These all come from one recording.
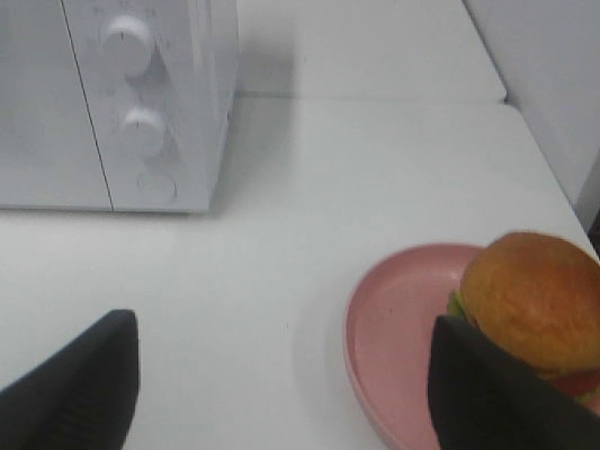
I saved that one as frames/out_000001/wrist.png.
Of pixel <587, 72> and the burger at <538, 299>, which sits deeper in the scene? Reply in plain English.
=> Pixel <587, 72> lies farther out.
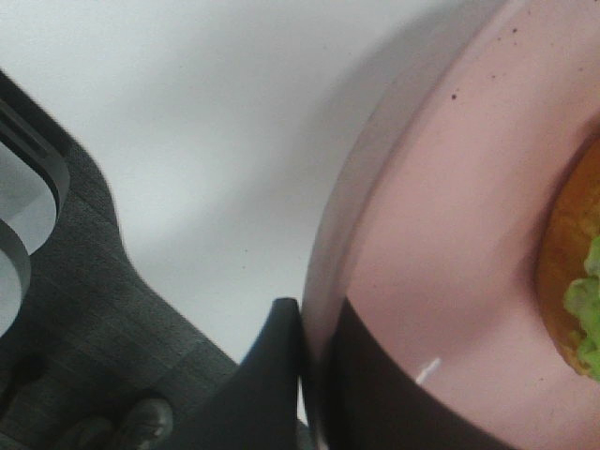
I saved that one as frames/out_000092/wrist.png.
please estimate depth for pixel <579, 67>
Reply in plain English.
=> 0.114 m from the camera.
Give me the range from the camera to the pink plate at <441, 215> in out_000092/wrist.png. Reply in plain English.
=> The camera is 0.119 m from the pink plate at <441, 215> in out_000092/wrist.png.
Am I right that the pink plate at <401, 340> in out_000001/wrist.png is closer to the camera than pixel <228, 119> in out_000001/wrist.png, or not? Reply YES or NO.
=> YES.
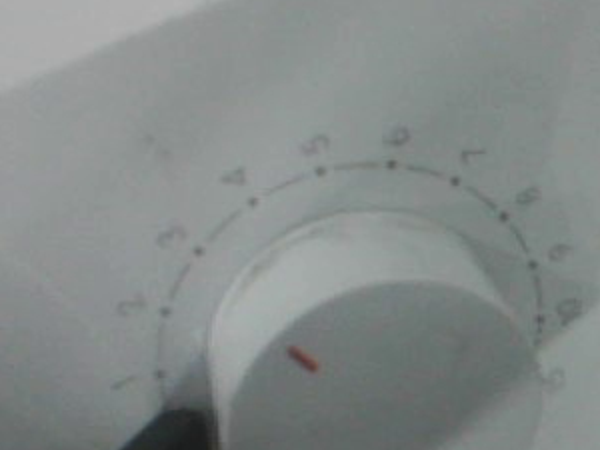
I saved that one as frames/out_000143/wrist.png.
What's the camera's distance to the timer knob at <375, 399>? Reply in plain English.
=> Around 0.107 m.
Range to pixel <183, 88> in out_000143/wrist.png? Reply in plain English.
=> Estimated at 0.108 m.
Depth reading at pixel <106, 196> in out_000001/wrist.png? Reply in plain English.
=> Pixel <106, 196> in out_000001/wrist.png sits about 0.523 m away.
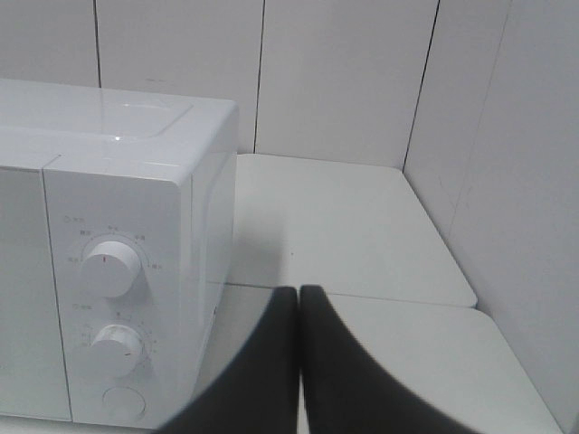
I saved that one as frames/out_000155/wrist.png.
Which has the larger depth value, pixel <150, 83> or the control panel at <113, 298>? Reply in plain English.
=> Looks like pixel <150, 83>.
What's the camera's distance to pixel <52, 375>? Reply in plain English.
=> Estimated at 0.363 m.
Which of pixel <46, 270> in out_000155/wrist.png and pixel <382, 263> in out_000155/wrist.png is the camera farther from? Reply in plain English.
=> Probably pixel <382, 263> in out_000155/wrist.png.
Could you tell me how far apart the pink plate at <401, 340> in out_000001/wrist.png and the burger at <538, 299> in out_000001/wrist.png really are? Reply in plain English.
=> They're about 0.133 m apart.
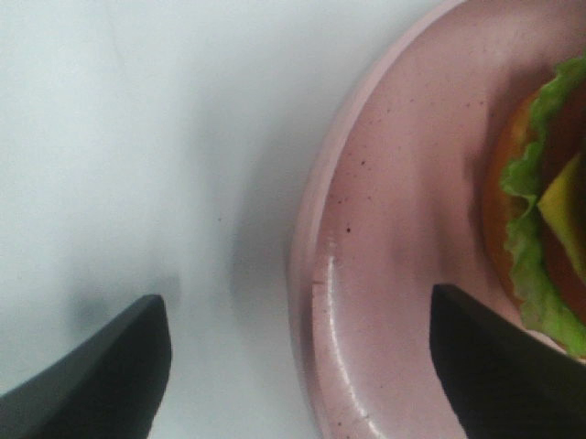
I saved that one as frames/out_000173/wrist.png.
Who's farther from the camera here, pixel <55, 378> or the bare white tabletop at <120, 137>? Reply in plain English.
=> That would be the bare white tabletop at <120, 137>.
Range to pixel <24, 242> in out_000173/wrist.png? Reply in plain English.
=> Estimated at 0.125 m.
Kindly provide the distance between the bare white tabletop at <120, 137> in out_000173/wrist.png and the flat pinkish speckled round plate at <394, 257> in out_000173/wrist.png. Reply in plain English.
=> Roughly 0.099 m in a straight line.
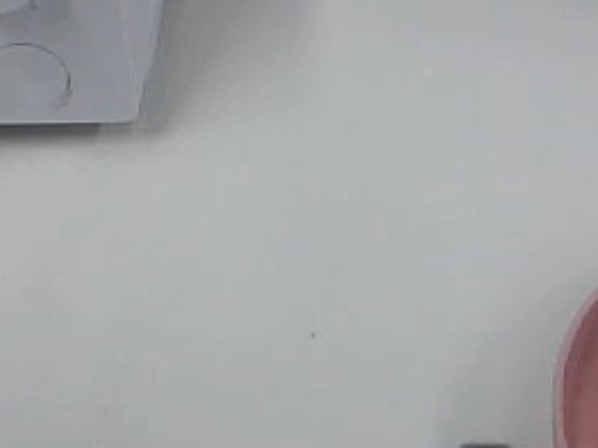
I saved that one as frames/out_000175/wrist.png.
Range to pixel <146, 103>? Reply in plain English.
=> The depth is 0.559 m.
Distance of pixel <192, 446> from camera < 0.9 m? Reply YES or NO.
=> YES.
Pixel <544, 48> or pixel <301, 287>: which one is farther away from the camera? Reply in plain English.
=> I think pixel <544, 48>.
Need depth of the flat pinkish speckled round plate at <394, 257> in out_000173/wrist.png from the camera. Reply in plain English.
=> I'd estimate 0.164 m.
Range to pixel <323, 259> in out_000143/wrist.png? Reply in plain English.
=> Roughly 0.107 m from the viewpoint.
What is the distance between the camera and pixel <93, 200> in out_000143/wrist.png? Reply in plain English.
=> 0.111 m or so.
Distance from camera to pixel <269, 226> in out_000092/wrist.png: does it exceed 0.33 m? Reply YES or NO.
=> NO.
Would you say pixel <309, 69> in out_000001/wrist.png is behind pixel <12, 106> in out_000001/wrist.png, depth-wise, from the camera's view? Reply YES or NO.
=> YES.
